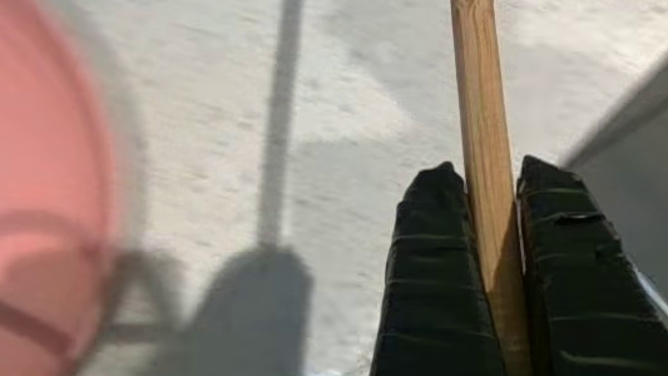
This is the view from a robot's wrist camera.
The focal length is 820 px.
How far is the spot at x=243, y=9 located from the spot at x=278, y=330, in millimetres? 122 millimetres.
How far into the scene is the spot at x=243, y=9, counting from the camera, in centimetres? 31.7 centimetres.
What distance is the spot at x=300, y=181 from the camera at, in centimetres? 30.1 centimetres.
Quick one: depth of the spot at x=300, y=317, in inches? 11.4 inches.
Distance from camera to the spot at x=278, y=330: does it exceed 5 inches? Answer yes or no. Yes.
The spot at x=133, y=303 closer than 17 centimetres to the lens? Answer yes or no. No.
